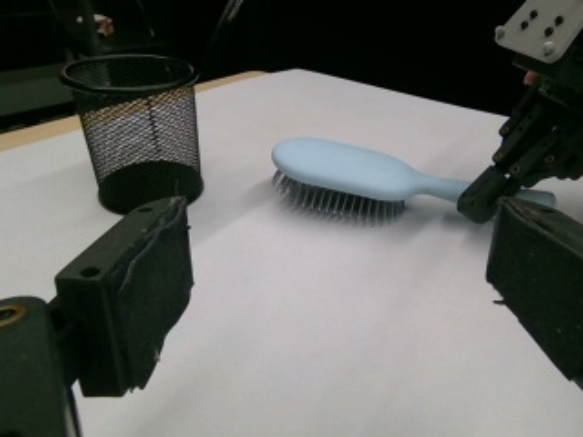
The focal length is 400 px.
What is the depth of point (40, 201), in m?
0.310
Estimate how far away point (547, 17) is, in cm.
22.3
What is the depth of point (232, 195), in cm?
33.6
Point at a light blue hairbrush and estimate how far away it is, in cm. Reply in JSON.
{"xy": [339, 179], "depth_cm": 29.6}
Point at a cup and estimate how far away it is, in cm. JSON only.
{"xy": [128, 77], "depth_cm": 30.7}
